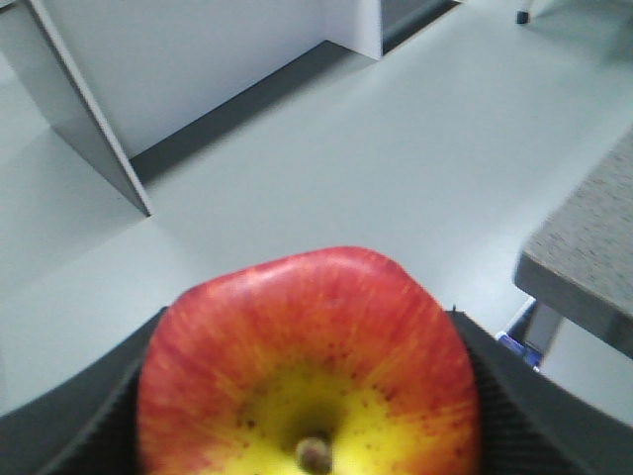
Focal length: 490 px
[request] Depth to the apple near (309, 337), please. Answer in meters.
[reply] 0.08
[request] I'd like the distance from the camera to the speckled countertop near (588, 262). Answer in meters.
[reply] 0.33
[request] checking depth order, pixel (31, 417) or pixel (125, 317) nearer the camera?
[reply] pixel (31, 417)
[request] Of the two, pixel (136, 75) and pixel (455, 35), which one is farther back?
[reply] pixel (455, 35)
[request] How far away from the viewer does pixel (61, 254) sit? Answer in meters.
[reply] 1.54
